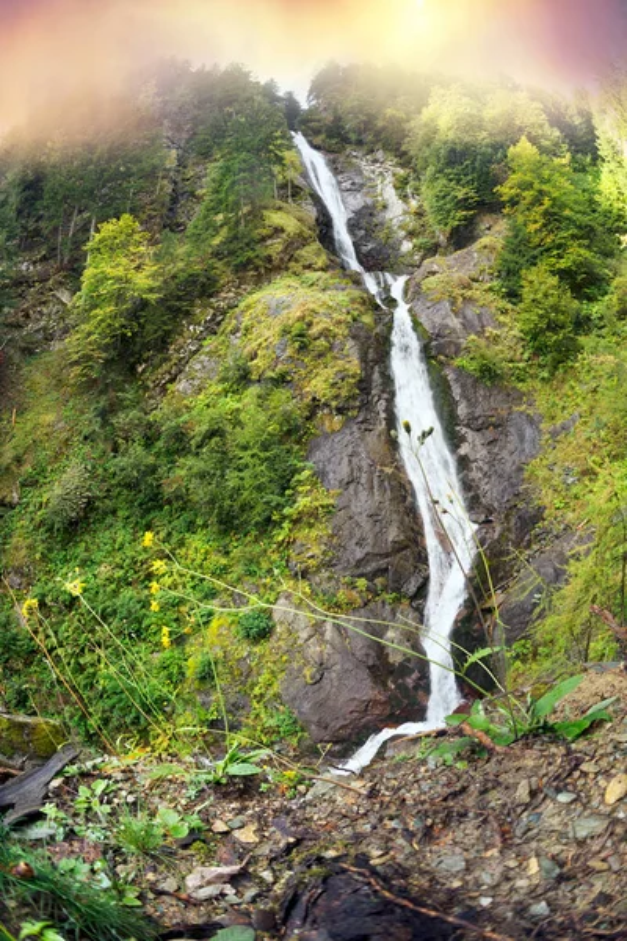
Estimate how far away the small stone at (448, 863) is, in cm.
279.9
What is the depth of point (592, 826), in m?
2.543
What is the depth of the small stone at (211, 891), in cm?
284.4
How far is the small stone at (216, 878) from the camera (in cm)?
304.1
